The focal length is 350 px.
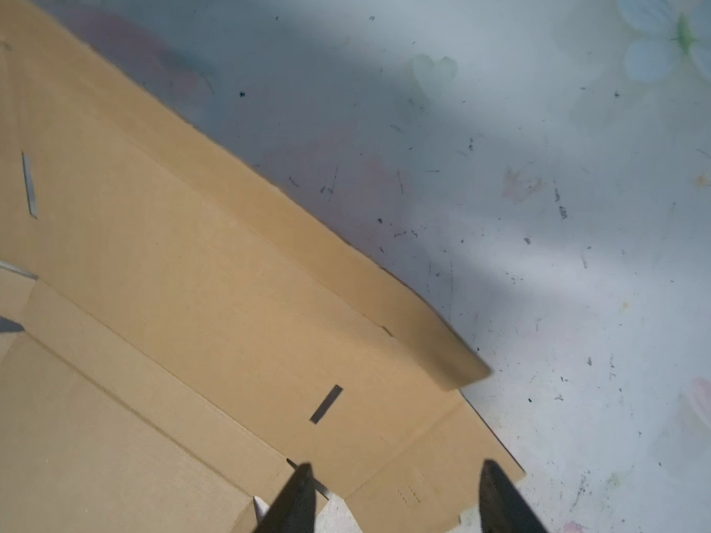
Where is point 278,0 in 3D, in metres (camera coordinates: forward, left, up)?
(0.290, 0.058, 0.194)

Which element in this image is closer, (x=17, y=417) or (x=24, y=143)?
(x=24, y=143)

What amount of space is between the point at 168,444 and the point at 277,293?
0.158 m

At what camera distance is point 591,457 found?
22.4 centimetres

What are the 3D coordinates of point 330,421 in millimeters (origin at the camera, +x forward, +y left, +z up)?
(193, 13, -80)

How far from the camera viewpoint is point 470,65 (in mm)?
265

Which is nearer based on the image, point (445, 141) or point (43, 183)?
point (43, 183)

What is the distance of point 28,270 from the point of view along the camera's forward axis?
0.246 metres

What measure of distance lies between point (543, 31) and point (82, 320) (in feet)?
1.240

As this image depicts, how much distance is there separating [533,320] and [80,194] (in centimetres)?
27.8

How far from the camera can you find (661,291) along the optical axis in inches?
9.02

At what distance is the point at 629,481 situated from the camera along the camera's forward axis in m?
0.219

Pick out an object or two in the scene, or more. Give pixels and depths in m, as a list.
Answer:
- box (156, 278): 0.200 m

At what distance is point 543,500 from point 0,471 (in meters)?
0.370

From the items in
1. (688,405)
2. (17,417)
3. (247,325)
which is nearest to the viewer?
(247,325)

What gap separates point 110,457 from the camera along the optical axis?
0.821ft

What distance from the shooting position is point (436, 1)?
274mm

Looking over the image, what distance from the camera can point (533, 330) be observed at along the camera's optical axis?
0.781 ft
